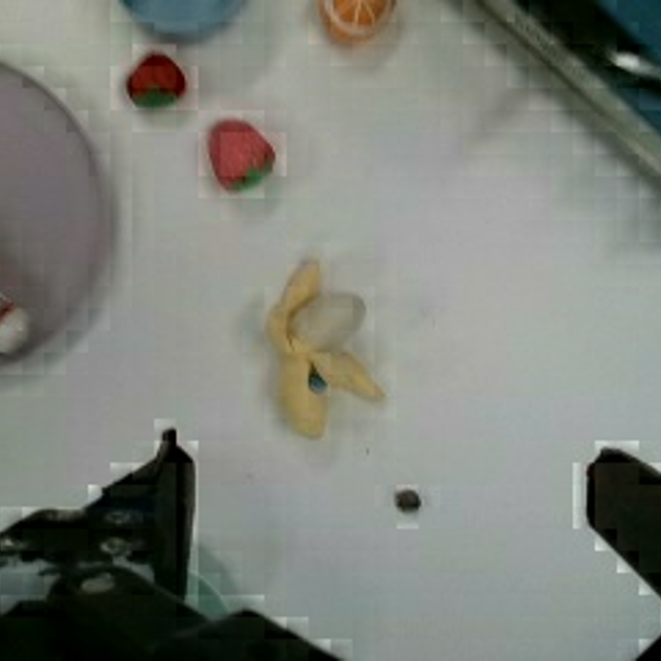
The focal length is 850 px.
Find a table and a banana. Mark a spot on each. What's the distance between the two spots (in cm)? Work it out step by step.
Table: at (477, 315), depth ≈ 62.3 cm
Banana: at (315, 348), depth ≈ 58.2 cm
Offset in the image plane ≈ 12.6 cm
Depth offset = 62.3 − 58.2 = 4.1 cm
Straight-line distance = √(offset in the image plane² + depth offset²) = √(12.6² + 4.1²) = 13.3 cm
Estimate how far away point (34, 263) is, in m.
0.60
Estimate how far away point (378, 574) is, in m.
0.62
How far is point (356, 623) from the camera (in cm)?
62.2
